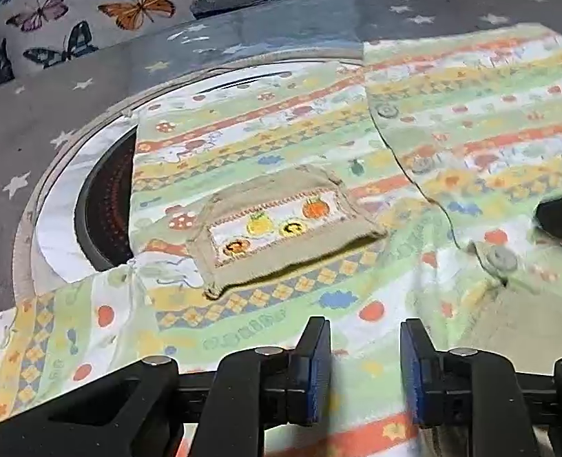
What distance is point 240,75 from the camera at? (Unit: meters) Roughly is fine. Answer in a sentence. The camera is separated from point 240,75 by 0.40 m.
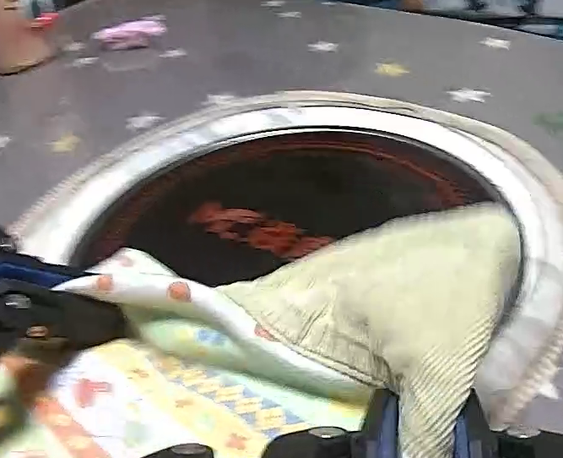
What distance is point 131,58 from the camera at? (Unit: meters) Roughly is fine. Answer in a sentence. The camera is separated from point 131,58 by 0.56 m.
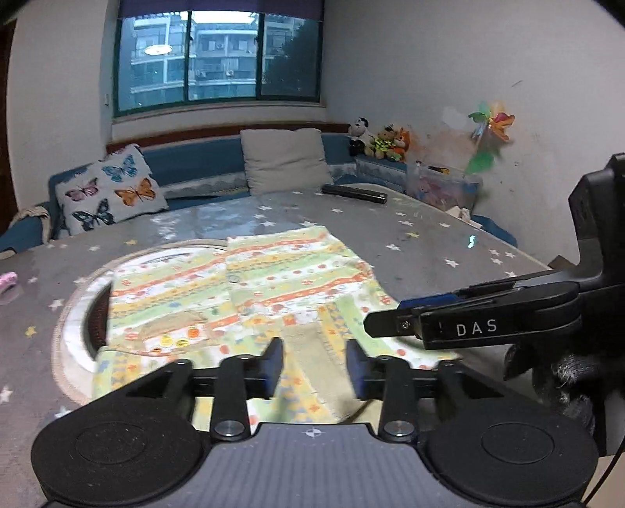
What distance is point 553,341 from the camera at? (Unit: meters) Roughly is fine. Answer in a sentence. The camera is separated from point 553,341 by 0.10 m.
